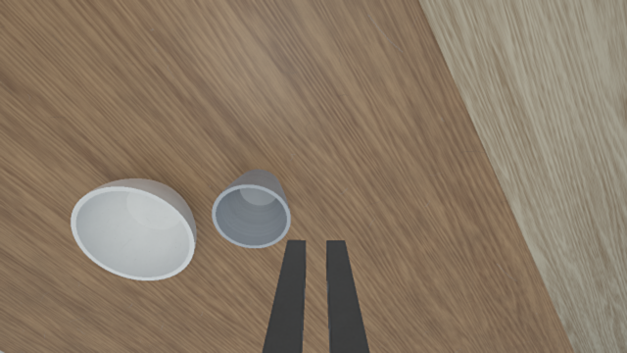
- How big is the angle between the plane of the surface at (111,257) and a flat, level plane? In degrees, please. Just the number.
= 78
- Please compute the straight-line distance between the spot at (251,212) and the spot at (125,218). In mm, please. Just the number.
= 137
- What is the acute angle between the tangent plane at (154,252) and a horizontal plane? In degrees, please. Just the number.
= 62
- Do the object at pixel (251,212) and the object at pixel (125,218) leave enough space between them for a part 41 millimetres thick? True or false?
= false
